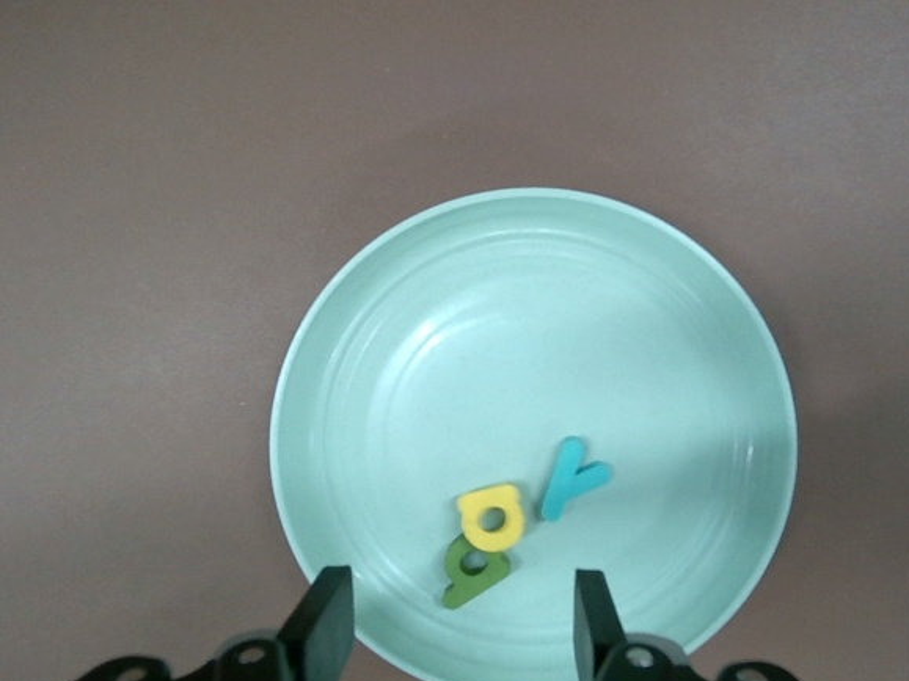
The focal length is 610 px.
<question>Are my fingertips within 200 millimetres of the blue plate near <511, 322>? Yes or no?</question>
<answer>yes</answer>
